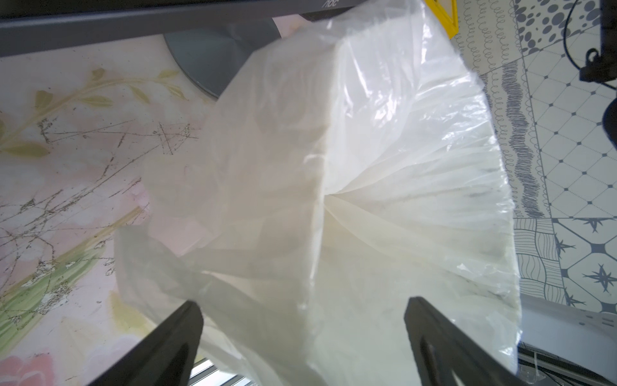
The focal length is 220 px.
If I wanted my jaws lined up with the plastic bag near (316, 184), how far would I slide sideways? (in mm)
Right by 3 millimetres.
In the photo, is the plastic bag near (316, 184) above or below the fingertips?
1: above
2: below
1
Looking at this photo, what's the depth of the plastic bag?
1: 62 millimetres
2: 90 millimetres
1
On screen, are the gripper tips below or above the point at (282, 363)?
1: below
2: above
2
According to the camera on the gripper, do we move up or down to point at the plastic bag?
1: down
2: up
2
